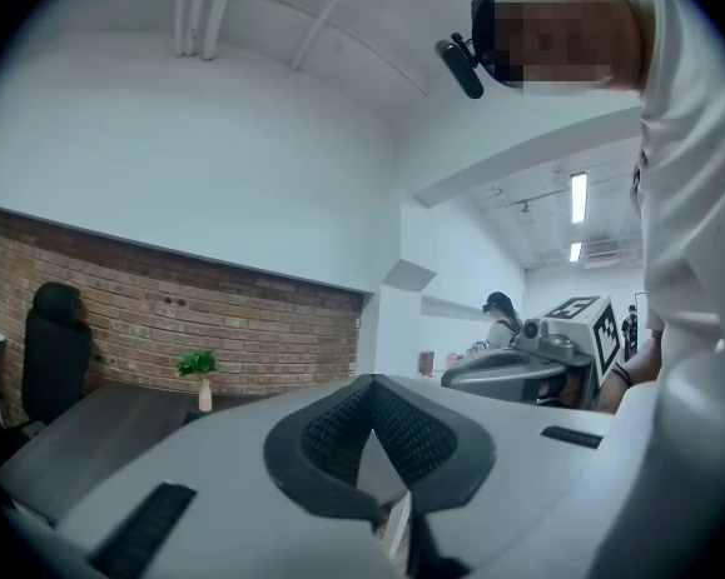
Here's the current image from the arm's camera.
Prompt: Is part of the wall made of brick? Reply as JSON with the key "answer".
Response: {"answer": "yes"}

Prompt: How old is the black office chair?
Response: The photo can't show how old the chair is.

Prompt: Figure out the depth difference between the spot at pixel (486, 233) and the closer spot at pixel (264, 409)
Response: 2.57m

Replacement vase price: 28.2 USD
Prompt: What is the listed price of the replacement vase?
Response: The replacement vase is listed at 28.2 USD.

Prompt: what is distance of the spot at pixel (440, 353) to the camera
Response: 1.85m

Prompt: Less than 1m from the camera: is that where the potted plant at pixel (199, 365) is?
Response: yes

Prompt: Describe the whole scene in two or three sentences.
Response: A wide-angle view shows a bright indoor room with white walls, a brick section along the lower left, and a dark table with a leafy plant in a vase beside a black office chair. A grey gripper with dark textured fingers fills the foreground, and a person in a white top leans in at the right. Further back are another person wearing a cap, a device with black-and-white marker patterns, and ceiling lights.

